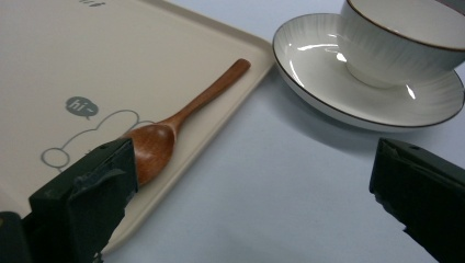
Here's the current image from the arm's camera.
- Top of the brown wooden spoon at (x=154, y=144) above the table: 17 millimetres
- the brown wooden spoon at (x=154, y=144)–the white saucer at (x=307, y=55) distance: 198 millimetres
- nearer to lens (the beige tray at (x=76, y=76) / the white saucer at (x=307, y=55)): the beige tray
